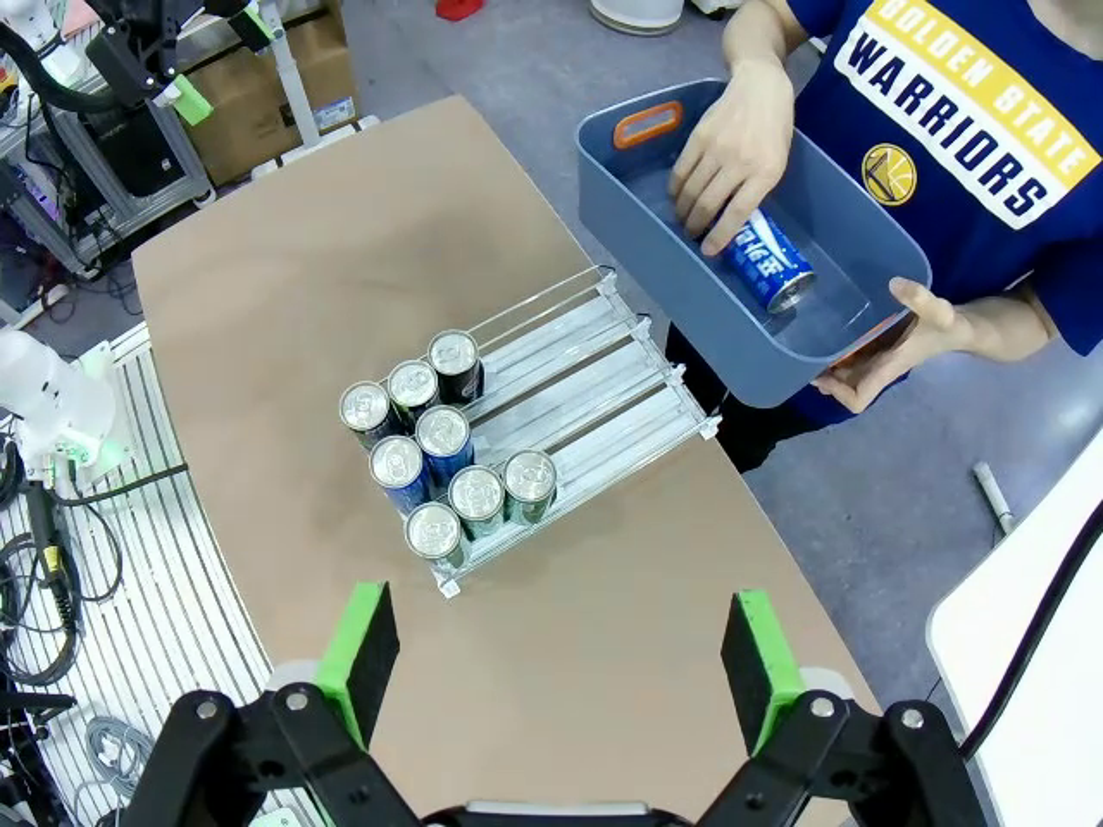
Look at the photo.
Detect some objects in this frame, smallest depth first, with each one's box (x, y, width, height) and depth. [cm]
1. black soda can: [427, 331, 57, 76], 63.1 cm
2. white table: [0, 324, 322, 503], 75.6 cm
3. white can rack: [431, 267, 289, 331], 75.8 cm
4. cardboard box: [188, 16, 170, 168], 168.8 cm

